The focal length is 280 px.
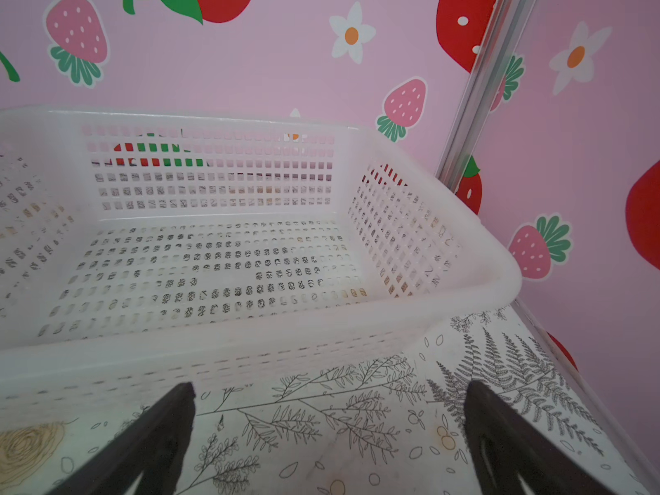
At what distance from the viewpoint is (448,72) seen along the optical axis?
0.412 m

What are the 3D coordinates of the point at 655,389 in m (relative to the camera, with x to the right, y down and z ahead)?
(0.264, 0.108, 0.227)

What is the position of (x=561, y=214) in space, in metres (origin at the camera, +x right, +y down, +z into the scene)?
(0.252, -0.034, 0.301)

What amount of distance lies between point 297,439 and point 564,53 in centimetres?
43.4

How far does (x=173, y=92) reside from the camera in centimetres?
38.9

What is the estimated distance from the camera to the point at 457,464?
0.178m

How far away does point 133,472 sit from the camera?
0.068 meters

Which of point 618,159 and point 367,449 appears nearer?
point 367,449

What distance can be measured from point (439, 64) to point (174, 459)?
1.619ft

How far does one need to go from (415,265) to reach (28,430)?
260mm

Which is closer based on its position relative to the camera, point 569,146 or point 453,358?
point 453,358

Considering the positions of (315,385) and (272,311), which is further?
(272,311)

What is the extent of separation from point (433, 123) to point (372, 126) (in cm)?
10.4

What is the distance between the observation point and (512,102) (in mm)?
367

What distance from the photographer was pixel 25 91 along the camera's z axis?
1.212ft

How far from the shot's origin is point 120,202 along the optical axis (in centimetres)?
27.8

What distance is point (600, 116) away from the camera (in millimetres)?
261
